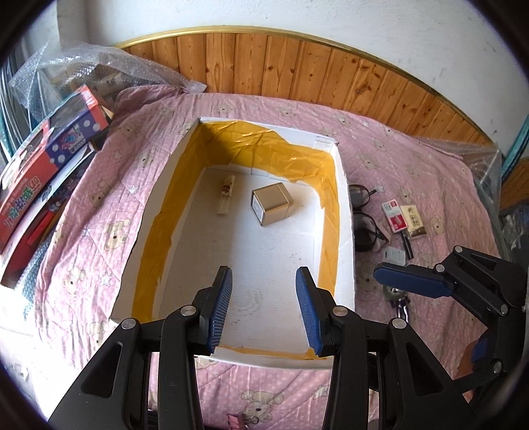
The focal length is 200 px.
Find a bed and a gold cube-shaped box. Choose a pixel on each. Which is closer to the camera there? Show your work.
Bed: pixel (413, 159), depth ≈ 51.0 cm
Gold cube-shaped box: pixel (272, 208), depth ≈ 30.0 cm
Compare the depths: 30.0 < 51.0
Closer: gold cube-shaped box
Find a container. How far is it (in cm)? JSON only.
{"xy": [345, 212], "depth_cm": 22.4}
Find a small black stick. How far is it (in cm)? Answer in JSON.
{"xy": [407, 245], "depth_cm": 33.5}
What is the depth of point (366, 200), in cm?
38.6
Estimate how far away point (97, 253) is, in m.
0.27
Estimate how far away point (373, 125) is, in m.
0.55
